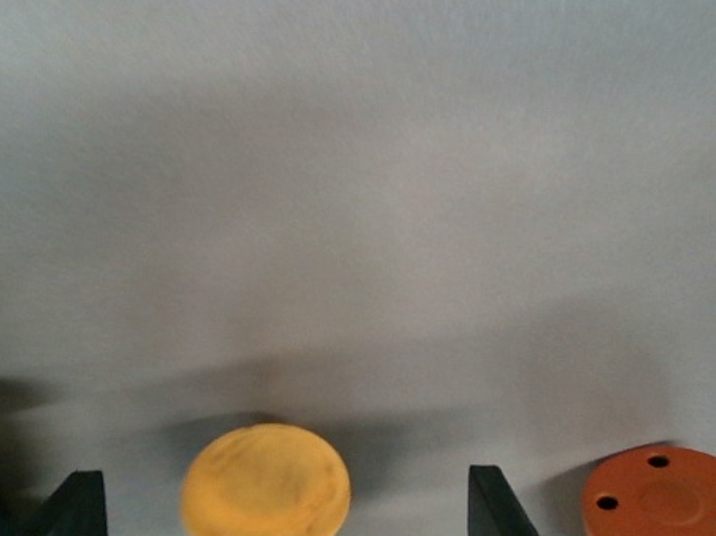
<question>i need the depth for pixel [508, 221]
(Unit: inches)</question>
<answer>6 inches.</answer>
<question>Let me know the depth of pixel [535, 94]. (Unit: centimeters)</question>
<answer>14 centimeters.</answer>
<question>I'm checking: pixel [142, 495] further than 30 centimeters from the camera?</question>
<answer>No.</answer>
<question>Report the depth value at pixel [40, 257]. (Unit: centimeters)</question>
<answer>14 centimeters.</answer>
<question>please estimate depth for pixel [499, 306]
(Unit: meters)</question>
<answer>0.16 meters.</answer>
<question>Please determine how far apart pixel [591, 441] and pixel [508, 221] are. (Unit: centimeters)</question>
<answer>8 centimeters.</answer>
